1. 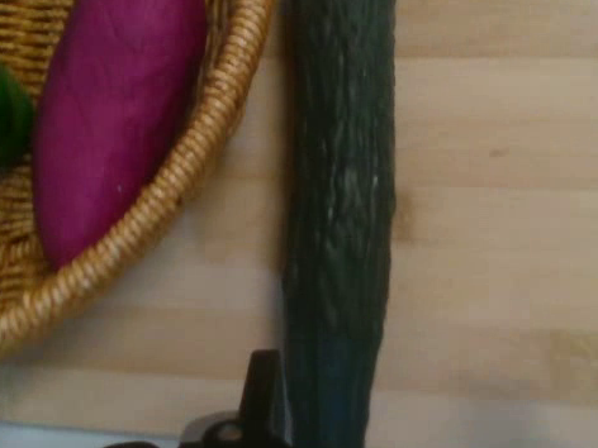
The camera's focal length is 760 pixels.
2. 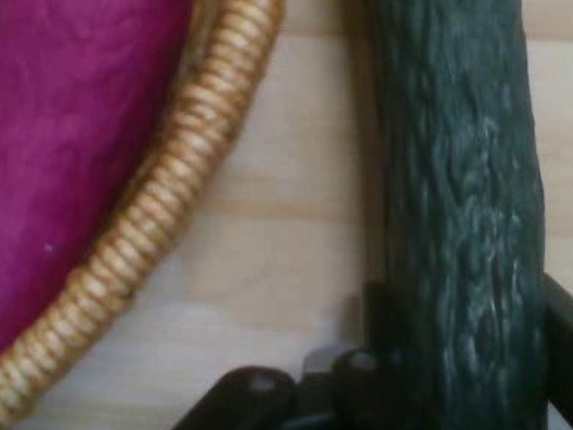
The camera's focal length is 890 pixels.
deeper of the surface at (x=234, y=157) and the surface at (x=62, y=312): the surface at (x=234, y=157)
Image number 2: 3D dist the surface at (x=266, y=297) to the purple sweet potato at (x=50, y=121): 6.7 centimetres
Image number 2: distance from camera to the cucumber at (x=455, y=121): 16.6 centimetres
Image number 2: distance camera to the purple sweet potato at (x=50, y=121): 18.5 centimetres
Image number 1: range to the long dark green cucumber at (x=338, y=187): 24.9 centimetres
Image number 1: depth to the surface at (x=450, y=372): 25.9 centimetres
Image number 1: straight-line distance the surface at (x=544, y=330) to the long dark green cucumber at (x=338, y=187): 8.5 centimetres
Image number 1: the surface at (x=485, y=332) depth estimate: 26.0 centimetres
